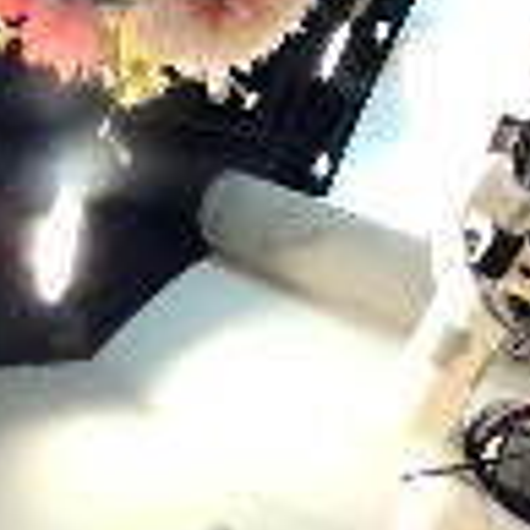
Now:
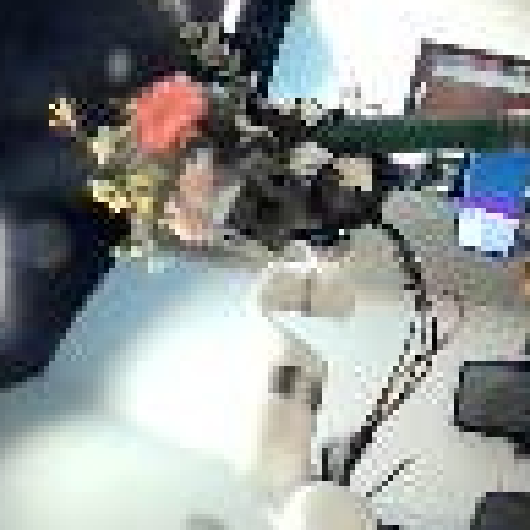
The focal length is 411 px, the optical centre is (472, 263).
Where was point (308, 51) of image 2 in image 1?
[391, 117]
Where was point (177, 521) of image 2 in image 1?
[199, 529]
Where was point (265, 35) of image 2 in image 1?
[356, 88]
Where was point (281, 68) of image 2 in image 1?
[363, 129]
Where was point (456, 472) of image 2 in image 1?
out of view
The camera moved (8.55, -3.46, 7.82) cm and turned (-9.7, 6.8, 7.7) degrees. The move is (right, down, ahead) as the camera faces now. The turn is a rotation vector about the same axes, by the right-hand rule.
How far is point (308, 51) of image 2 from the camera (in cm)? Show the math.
In image 1: (391, 117)
Lens distortion: too large to triangulate
Estimated depth ≈ 370.9 cm
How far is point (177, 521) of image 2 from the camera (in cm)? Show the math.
In image 1: (199, 529)
Lens distortion: too large to triangulate
Estimated depth ≈ 135.2 cm
